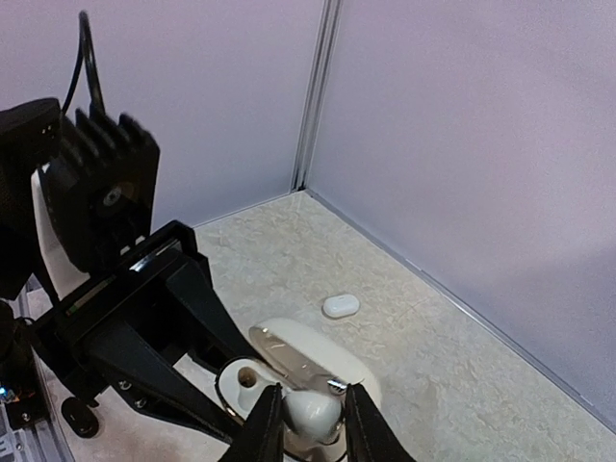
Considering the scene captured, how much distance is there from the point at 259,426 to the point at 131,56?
568mm

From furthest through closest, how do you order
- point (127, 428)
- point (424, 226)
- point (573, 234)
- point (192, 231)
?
point (424, 226)
point (573, 234)
point (127, 428)
point (192, 231)

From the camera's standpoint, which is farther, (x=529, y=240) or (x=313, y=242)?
(x=313, y=242)

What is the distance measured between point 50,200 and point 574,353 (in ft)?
2.544

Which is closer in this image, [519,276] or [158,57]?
[158,57]

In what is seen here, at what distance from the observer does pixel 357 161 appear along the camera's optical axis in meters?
0.754

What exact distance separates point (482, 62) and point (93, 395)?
653mm

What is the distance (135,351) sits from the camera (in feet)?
0.353

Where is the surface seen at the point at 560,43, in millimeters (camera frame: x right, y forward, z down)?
(399, 355, -295)

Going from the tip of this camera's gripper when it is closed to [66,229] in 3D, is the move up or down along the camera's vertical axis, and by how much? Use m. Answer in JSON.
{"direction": "up", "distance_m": 0.053}

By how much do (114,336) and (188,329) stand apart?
0.041 metres

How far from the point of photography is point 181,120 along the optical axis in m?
0.574

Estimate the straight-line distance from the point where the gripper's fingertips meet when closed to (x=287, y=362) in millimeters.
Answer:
20

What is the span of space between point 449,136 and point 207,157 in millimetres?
493

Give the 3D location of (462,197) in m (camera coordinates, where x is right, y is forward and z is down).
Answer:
(0.298, 0.591, -0.062)

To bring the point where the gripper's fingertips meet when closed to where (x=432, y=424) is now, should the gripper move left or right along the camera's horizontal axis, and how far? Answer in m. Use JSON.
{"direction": "right", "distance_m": 0.187}

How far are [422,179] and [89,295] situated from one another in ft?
2.082

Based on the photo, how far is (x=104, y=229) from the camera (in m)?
0.093

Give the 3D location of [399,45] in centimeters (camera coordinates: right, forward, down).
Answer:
(18.1, 57.0, -36.9)

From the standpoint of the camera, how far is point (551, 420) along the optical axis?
418 mm

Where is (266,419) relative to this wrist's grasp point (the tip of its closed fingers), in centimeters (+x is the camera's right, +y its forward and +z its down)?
(-1.2, -2.2, -0.6)

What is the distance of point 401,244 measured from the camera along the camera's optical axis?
0.740m

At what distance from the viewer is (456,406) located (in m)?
0.443

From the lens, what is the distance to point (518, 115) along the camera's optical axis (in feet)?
1.499

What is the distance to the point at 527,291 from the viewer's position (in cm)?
53.6

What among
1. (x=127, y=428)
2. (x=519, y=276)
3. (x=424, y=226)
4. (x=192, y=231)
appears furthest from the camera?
(x=424, y=226)

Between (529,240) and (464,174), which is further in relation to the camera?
(464,174)
